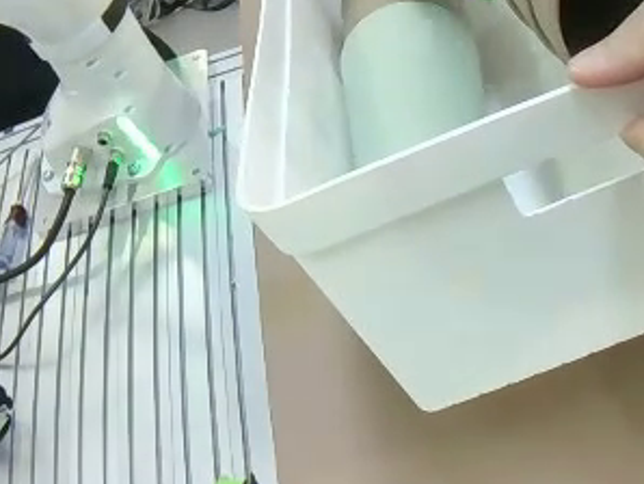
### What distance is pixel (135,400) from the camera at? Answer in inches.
30.1 in

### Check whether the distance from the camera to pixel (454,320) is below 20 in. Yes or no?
Yes

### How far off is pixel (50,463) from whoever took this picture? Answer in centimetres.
75.4 cm

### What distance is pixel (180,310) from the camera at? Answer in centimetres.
80.8 cm

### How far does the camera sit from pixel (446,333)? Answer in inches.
13.3 in

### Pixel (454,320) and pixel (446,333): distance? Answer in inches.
0.4 in

